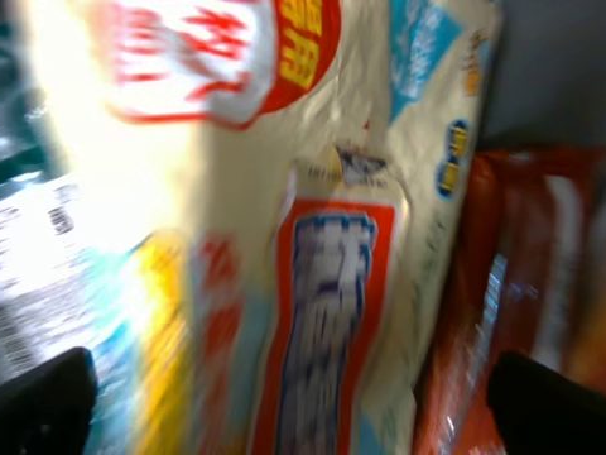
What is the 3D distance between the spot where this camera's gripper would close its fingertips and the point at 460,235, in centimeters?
7.9

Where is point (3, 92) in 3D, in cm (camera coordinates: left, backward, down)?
(9.3, -12.3, -4.2)

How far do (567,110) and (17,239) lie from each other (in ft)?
0.668

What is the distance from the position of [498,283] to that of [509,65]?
8.4 centimetres

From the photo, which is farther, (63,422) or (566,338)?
(566,338)

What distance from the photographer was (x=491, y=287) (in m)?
0.136

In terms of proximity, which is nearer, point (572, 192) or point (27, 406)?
point (27, 406)

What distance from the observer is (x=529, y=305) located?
0.135 metres

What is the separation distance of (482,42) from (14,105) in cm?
15.3

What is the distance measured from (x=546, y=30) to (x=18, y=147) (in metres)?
0.189

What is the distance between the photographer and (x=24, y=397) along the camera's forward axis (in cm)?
7.1

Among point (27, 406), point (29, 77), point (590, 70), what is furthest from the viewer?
point (590, 70)

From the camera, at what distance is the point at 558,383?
7.4 cm

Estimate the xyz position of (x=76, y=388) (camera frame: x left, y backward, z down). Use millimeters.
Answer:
(50, -87, 35)

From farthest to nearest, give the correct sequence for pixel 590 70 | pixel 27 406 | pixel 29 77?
pixel 590 70, pixel 29 77, pixel 27 406

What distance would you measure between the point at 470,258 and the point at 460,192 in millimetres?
22

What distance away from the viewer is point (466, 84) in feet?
0.450

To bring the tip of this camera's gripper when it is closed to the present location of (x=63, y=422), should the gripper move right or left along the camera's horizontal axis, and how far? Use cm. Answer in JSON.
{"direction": "left", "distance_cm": 4.6}

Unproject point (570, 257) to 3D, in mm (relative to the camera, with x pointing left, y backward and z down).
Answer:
(-86, -134, 10)

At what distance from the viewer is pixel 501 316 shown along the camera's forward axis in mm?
135

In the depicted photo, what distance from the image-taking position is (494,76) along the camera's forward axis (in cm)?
15.8

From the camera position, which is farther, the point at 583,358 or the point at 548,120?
the point at 548,120

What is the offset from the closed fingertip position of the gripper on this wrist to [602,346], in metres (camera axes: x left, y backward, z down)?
(-0.101, -0.039, 0.005)

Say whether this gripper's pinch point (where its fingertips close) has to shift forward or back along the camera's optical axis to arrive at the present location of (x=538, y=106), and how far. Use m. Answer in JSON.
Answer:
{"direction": "forward", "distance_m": 0.065}

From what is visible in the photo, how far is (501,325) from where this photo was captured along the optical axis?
0.135 m

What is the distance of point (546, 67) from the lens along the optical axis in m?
0.158

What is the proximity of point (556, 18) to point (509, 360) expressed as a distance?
0.136m
